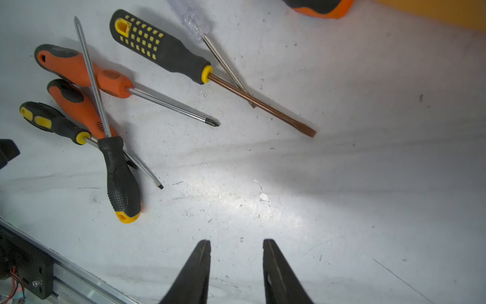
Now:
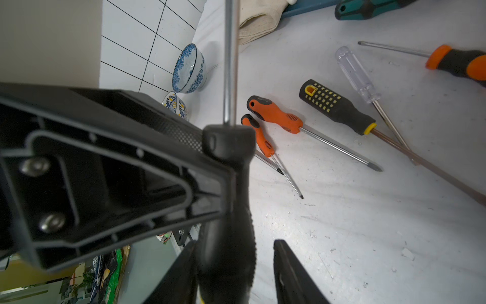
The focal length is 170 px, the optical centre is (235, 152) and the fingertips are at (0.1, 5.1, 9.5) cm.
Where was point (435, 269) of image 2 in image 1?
[283, 202]
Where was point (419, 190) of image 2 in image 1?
[261, 132]
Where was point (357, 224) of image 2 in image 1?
[223, 187]
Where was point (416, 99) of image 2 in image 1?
[241, 29]
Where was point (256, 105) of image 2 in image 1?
[49, 59]
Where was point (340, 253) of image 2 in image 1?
[216, 221]
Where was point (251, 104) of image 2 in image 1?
[42, 58]
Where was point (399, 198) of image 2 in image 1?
[249, 146]
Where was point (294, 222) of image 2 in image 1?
[168, 208]
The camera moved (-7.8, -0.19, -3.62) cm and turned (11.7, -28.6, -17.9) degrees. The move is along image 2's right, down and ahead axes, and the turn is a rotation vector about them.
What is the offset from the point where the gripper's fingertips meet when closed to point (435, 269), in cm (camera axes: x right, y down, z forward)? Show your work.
Match in image 1: (283, 202)
Lens distortion: small
Corrected for the turn = (283, 202) rotated by (-11.7, 28.6, 17.9) degrees = (377, 303)
Disparity in x = 377 - 435 = -58 px
Pixels from centre = 377 - 235 = 142 px
Depth = (focal length × move right - pixels from centre × move ahead) / disparity = (170 × (-7.8) - 142 × (-3.62)) / (-58) = (-1326 - (-514.04)) / (-58) = -811.96 / (-58) = 14.0 cm
Right of the camera ≈ 16.6 cm
Down from the camera ≈ 9.0 cm
Offset = (right, down, depth) - fingertips = (16.6, 9.0, 14.0) - (0.1, 5.1, 9.5) = (16.5, 3.9, 4.5) cm
Between the fingers? no
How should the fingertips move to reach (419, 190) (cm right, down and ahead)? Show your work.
Match in image 1: (261, 132)
Lens distortion: small
Corrected for the turn = (261, 132) rotated by (-11.7, 28.6, 17.9) degrees = (364, 193)
Disparity in x = 364 - 419 = -55 px
Pixels from centre = 364 - 235 = 129 px
Depth = (focal length × move right - pixels from centre × move ahead) / disparity = (170 × (-7.8) - 129 × (-3.62)) / (-55) = (-1326 - (-466.98)) / (-55) = -859.02 / (-55) = 15.6 cm
Right of the camera ≈ 16.9 cm
Down from the camera ≈ 3.3 cm
Offset = (right, down, depth) - fingertips = (16.9, 3.3, 15.6) - (0.1, 5.1, 9.5) = (16.8, -1.8, 6.1) cm
Between the fingers? no
